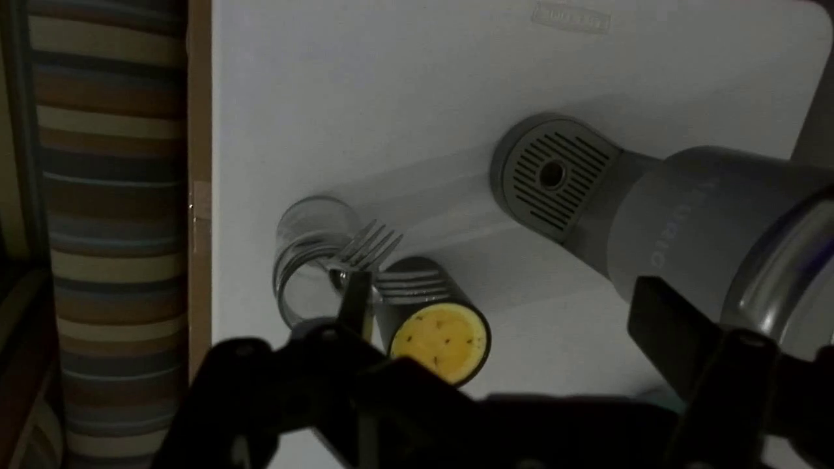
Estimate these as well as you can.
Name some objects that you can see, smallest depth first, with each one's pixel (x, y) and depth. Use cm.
gray coffee machine: [747, 239]; 22.1 cm
metal fork: [412, 286]; 30.3 cm
metal fork: [361, 253]; 31.2 cm
clear drinking glass: [313, 229]; 39.8 cm
striped cushion: [108, 76]; 41.8 cm
striped cushion: [31, 431]; 48.7 cm

